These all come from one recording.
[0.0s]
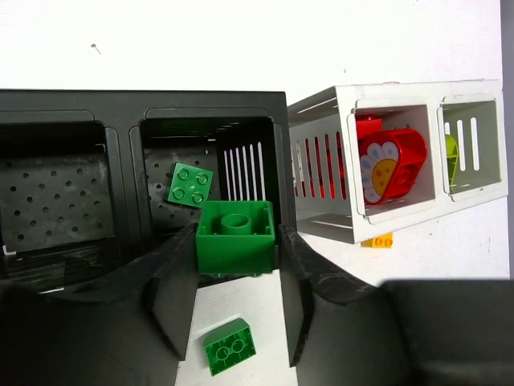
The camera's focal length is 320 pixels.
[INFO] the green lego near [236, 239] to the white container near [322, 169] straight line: 135 mm
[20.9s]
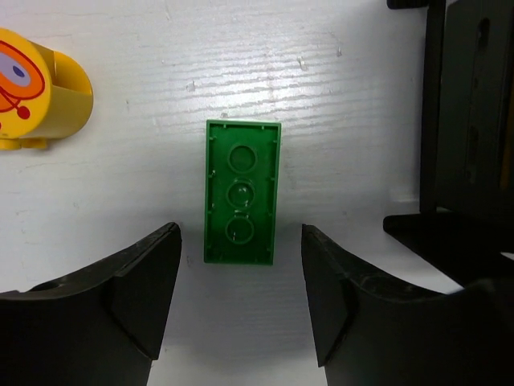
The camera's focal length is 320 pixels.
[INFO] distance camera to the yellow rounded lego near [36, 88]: 112 mm
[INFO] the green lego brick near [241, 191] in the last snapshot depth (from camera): 142 mm
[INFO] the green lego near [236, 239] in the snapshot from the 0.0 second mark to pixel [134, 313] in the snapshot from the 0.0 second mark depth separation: 64 mm
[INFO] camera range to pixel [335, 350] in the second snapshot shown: 86 mm
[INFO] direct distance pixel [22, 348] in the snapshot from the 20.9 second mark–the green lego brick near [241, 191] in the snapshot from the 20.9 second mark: 99 mm
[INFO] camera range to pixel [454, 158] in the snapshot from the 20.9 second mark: 112 mm
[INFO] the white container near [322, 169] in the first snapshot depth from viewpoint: 250 mm
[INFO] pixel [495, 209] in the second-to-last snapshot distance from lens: 504 mm
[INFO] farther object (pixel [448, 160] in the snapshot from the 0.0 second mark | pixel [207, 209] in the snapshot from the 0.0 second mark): pixel [448, 160] in the snapshot from the 0.0 second mark
